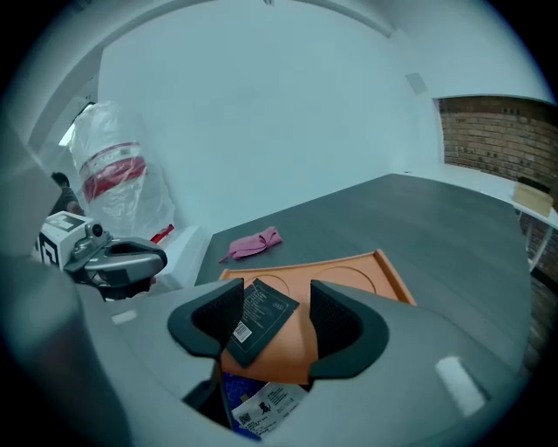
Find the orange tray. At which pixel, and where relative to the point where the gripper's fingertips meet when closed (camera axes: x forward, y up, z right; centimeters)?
[349, 270], offset (4.8, -1.4, 10.0)

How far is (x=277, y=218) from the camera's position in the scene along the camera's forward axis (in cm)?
54.5

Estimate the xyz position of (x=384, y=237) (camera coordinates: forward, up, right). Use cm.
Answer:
(27.1, -4.6, 25.8)

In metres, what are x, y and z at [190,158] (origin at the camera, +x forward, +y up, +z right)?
(0.436, 0.238, -0.344)

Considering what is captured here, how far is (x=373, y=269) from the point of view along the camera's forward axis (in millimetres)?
141

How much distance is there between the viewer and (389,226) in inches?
11.74

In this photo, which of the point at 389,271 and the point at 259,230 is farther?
the point at 259,230

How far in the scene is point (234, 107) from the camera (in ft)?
1.33

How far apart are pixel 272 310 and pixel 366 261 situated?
13.6 cm

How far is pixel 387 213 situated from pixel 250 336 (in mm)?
469

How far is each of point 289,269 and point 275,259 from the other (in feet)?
0.47

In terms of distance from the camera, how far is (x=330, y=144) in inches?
21.98

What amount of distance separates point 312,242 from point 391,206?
0.32m

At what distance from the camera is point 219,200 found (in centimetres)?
52.8

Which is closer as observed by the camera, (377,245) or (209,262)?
(377,245)

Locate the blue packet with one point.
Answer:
(257, 400)

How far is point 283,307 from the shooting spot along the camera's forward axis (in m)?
0.14

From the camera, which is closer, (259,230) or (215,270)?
(215,270)

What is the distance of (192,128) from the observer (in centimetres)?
39.4
